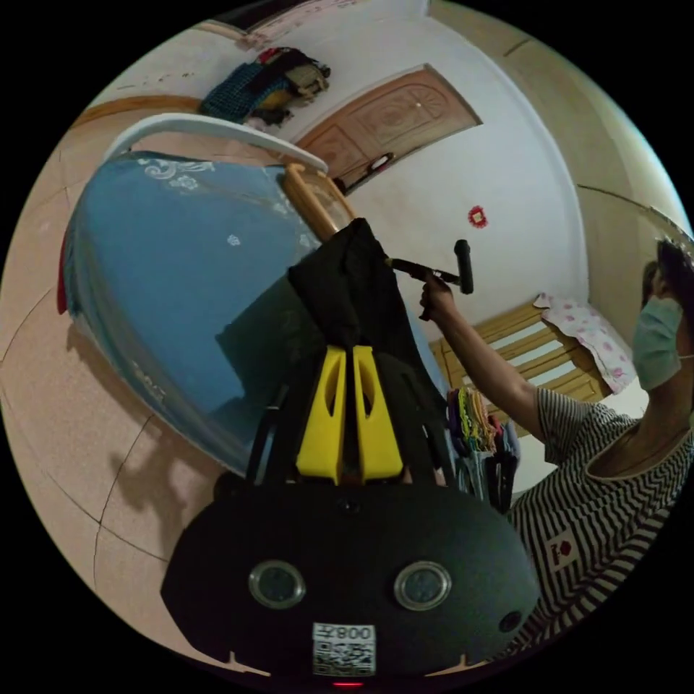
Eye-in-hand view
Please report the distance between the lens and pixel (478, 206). 7.1 feet.
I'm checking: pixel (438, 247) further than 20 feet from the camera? No.
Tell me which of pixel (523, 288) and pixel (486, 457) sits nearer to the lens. Pixel (486, 457).
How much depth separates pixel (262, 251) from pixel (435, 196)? 5.9 feet.
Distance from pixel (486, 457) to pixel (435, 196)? 10.6 feet.
